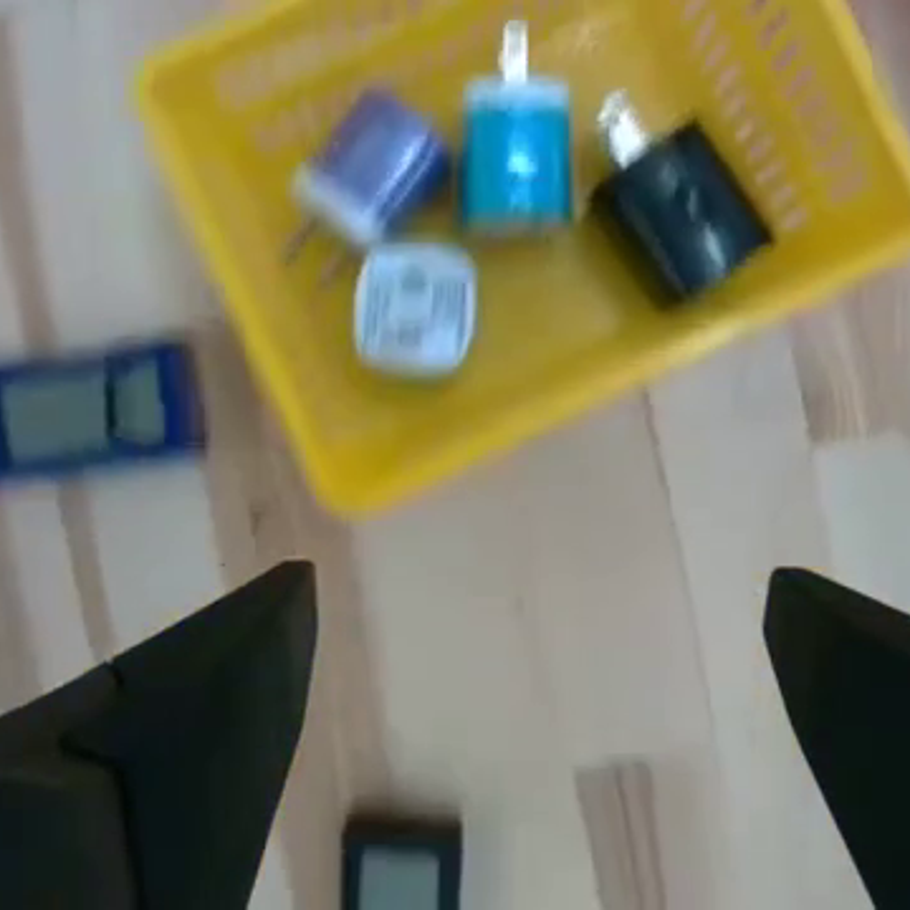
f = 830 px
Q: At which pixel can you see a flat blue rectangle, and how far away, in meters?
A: (84, 403), 0.235 m
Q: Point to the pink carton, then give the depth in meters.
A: I can't find the pink carton in this picture.
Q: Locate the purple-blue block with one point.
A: (375, 165)
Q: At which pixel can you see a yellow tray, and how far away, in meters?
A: (532, 324), 0.239 m
